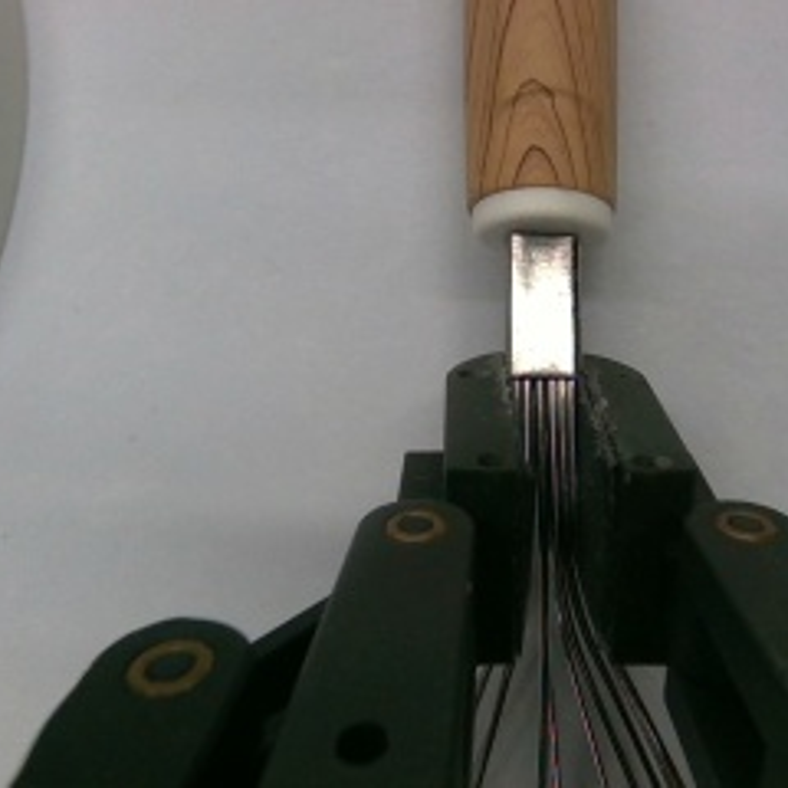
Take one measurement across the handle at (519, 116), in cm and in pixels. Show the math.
Actual span ≈ 2.4 cm
Edge pixels: (464, 116), (615, 116)
Span in the image = 615 - 464 = 151 px
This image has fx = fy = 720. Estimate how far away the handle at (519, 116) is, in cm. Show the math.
Distance from the camera = focal length × actual span / span in the image = 720 × 2.4 / 151 = 11.4 cm
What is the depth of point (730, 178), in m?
0.115
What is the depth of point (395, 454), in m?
0.114
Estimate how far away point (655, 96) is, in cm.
11.8
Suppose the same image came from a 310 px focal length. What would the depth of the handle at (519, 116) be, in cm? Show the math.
Distance from the camera = focal length × actual span / span in the image = 310 × 2.4 / 151 = 4.9 cm
